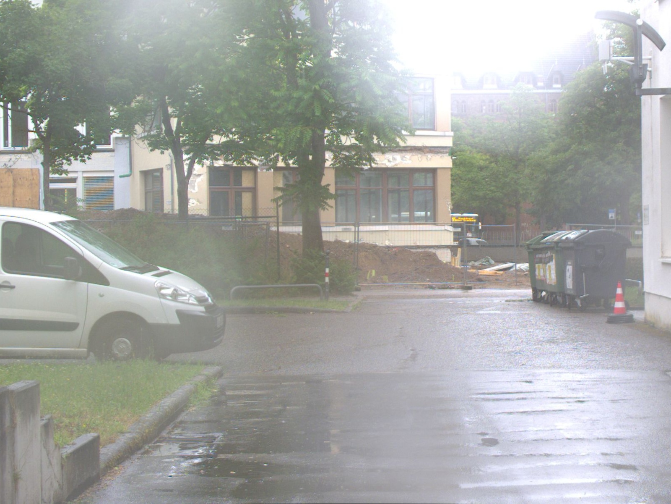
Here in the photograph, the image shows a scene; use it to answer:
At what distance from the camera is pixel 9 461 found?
7.08 m

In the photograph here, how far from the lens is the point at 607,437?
1089 centimetres

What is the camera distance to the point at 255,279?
3276 cm

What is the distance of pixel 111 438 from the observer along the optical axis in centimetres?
1026

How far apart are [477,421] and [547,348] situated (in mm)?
6435

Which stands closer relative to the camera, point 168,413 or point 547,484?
point 547,484

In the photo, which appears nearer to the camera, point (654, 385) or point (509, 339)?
point (654, 385)

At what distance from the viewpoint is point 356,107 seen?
34.2 m

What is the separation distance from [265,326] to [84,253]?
7019 millimetres

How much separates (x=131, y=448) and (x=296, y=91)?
27460 mm

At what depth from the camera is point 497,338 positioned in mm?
19933

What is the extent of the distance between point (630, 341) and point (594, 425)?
8.20 metres

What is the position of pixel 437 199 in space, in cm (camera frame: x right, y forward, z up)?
(459, 6484, 236)

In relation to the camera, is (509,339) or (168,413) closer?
(168,413)

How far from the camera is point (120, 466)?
31.9 feet

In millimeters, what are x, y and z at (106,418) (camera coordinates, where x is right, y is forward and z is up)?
(-1804, 11343, -1302)

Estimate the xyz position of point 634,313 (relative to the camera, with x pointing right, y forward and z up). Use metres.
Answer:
(4.58, 21.97, -0.94)

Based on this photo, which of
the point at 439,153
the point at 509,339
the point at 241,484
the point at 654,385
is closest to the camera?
the point at 241,484

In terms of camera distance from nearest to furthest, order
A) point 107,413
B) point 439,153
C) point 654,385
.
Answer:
point 107,413 → point 654,385 → point 439,153

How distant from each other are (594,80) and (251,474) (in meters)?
64.9

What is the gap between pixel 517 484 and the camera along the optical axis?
9193 millimetres

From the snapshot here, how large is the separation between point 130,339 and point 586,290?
38.0 ft

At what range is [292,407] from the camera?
13048 millimetres
